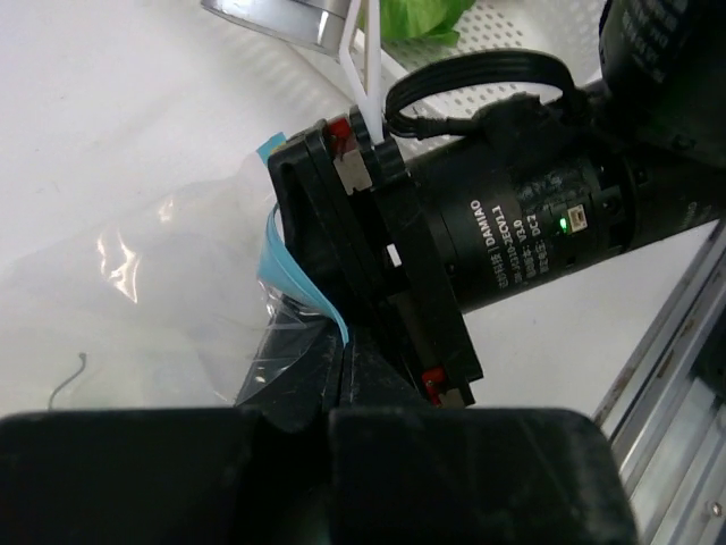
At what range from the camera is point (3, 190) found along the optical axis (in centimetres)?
26.7

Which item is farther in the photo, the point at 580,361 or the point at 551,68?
the point at 580,361

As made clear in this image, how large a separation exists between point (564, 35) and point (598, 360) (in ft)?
0.93

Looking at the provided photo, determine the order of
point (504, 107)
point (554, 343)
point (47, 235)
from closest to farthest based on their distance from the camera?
point (504, 107), point (47, 235), point (554, 343)

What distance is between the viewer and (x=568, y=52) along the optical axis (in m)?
0.39

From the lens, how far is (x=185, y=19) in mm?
323

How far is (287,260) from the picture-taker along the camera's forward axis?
0.13 meters

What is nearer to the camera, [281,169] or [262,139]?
[281,169]

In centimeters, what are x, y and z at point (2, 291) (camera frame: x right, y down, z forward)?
(-21.0, 0.7, 25.4)

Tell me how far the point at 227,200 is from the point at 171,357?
10.8cm

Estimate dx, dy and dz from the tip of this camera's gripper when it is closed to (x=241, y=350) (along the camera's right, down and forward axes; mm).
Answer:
(-73, 28, 129)

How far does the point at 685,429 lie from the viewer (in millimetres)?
344

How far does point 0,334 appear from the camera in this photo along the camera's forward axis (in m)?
0.25

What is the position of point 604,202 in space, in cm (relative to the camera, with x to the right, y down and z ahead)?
(6.8, -2.2, 12.5)

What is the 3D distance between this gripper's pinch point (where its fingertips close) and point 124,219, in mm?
204

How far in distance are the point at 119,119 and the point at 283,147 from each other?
0.24 meters

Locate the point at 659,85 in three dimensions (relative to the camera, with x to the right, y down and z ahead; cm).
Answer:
(6.8, -4.5, 10.2)

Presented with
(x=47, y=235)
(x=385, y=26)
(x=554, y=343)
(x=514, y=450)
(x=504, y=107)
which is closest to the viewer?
(x=514, y=450)

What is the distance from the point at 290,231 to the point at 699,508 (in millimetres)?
388

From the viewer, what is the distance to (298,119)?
326mm

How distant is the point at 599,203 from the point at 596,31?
0.33 m

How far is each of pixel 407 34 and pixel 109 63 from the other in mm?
205

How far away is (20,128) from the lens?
0.28 meters

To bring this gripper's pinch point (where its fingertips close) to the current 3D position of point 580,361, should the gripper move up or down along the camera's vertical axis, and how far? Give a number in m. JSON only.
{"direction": "down", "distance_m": 0.047}

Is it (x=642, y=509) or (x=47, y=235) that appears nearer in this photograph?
(x=47, y=235)

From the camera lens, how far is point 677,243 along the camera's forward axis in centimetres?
38.8

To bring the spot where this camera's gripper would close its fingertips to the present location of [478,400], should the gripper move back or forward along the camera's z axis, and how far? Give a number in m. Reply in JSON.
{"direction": "forward", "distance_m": 0.160}
